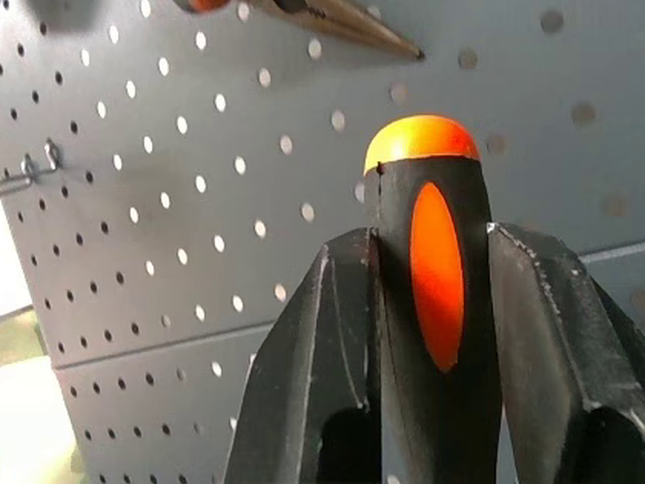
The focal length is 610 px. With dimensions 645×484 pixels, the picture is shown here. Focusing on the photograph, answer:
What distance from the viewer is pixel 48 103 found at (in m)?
0.30

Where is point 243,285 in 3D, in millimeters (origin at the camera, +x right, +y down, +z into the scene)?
(-30, 17, 248)

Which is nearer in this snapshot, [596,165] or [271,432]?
[271,432]

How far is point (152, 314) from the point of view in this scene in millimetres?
291

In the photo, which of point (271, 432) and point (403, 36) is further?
point (403, 36)

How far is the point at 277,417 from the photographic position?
6.5 centimetres

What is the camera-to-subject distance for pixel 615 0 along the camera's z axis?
0.453 feet

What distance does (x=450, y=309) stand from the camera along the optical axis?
0.10 m

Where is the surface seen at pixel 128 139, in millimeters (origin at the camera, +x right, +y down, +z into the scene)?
(-82, -44, 269)

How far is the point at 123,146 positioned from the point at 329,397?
0.23 metres

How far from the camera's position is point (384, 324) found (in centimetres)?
10.2

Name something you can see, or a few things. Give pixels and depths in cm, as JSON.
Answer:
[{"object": "screwdriver", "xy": [427, 271], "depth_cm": 9.6}]

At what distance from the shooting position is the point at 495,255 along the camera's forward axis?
0.306ft

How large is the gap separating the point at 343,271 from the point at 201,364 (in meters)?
0.21

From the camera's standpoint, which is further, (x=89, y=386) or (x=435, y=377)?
(x=89, y=386)

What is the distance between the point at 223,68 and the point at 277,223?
0.06 meters

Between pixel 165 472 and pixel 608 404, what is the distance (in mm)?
289

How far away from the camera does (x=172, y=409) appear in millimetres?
298
